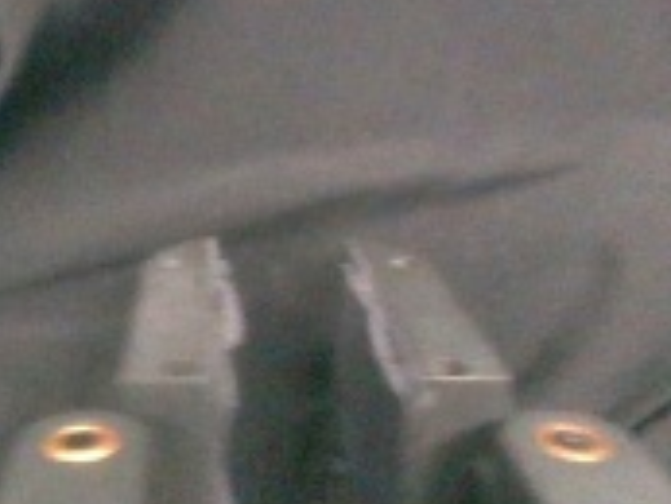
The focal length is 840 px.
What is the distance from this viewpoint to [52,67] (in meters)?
0.099

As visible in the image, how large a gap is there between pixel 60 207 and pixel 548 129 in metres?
0.067

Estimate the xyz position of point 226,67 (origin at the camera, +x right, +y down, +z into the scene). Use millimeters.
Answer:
(-14, -24, 109)

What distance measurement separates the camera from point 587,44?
0.406 feet

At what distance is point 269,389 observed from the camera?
10.7 cm

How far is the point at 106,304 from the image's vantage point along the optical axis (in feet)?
0.335

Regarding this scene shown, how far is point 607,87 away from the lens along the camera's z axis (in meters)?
0.124

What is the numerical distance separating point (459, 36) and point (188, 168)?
4.2cm

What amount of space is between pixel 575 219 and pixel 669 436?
3.3cm

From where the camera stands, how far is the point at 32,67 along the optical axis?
3.83 inches

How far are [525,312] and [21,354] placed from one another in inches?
2.59

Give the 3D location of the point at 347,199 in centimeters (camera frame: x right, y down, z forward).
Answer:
(0.1, -0.7, 11.1)

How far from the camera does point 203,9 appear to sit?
0.108 meters

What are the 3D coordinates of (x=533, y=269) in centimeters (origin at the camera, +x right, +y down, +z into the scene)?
(2.5, 0.2, 11.7)

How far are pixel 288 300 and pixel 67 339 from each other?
0.094 ft

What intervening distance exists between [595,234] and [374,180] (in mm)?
30

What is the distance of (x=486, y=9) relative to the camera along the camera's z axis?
0.120 meters

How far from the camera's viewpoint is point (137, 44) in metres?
0.105
